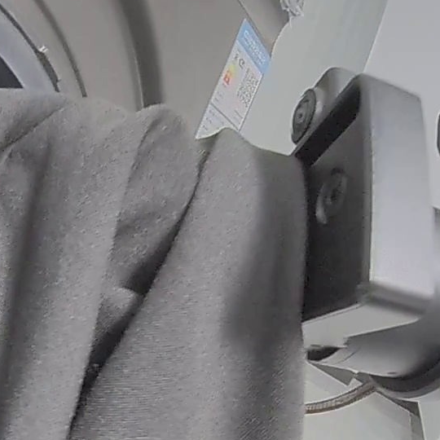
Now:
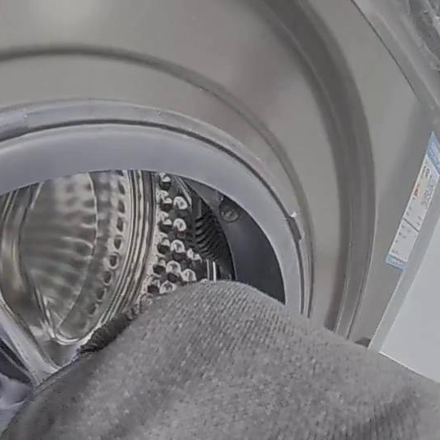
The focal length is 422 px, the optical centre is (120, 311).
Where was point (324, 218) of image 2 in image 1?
[99, 73]
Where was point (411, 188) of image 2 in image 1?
[218, 70]
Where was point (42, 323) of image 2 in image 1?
out of view
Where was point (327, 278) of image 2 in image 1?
hidden
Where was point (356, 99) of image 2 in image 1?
out of view
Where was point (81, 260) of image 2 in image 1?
out of view
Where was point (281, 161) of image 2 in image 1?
out of view
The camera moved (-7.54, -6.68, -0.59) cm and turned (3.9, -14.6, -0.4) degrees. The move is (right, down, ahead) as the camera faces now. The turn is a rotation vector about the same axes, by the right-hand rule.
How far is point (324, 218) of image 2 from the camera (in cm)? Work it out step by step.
Match in image 1: (99, 73)
Lens distortion: too large to triangulate
Estimated depth ~ 23.6 cm
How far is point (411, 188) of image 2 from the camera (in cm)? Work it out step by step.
Match in image 1: (218, 70)
Lens distortion: too large to triangulate
Estimated depth ~ 27.5 cm
